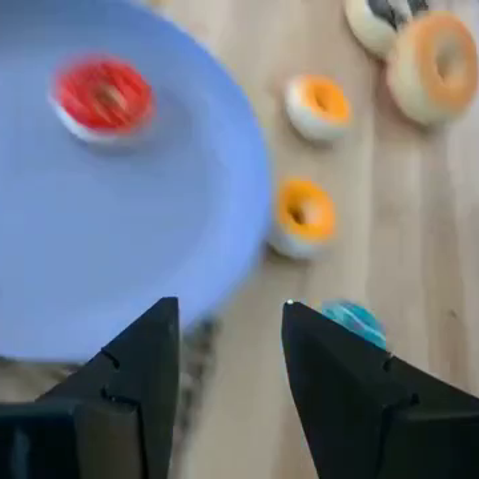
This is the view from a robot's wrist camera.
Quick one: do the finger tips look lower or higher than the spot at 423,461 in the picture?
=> Higher
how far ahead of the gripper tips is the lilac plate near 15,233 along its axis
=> 8.6cm
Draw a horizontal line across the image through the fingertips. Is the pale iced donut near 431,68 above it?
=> Yes
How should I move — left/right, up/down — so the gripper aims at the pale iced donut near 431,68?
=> Right: 16.4cm; up: 7.1cm
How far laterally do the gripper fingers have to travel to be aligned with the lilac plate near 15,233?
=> Left: 9.2cm
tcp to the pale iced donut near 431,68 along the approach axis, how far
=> 25.1cm
